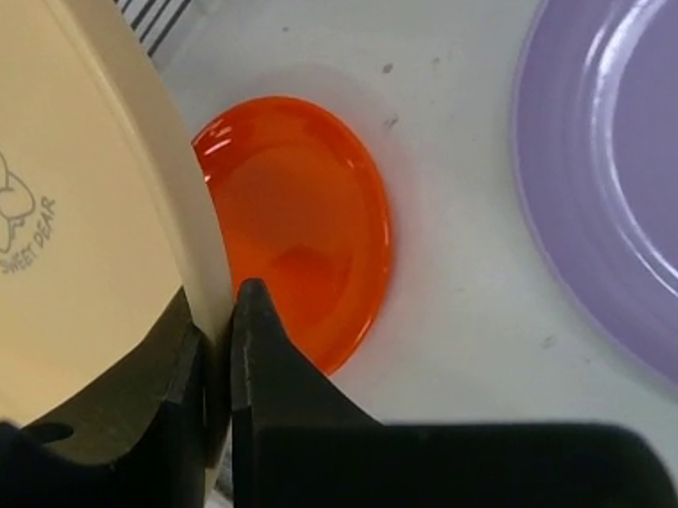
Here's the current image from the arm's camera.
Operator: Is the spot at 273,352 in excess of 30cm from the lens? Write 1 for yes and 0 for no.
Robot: 0
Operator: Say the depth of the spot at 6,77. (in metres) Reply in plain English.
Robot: From the viewpoint of this photo, the spot at 6,77 is 0.151m away.
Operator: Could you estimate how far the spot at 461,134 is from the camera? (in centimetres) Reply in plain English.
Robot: Relative to the camera, the spot at 461,134 sits at a depth of 31.7cm.
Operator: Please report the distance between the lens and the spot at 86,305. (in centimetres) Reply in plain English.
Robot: The distance from the camera to the spot at 86,305 is 17.5cm.
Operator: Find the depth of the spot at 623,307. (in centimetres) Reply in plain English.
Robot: Seen from the camera, the spot at 623,307 lies at a depth of 25.0cm.
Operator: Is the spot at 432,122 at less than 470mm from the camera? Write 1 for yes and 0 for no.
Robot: 1
